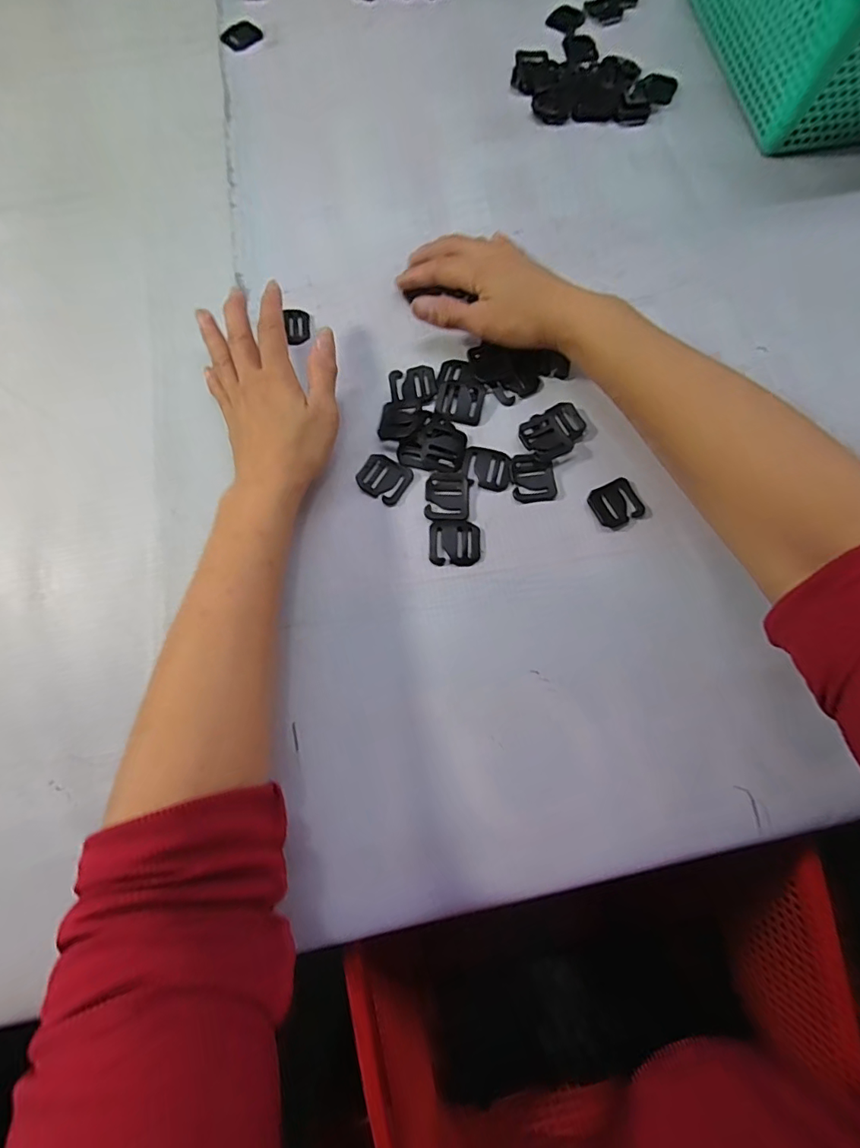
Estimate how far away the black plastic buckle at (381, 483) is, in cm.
35.0
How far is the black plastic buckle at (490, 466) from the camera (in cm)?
35.2
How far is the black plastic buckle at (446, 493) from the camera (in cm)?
34.6
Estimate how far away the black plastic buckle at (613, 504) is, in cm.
34.2
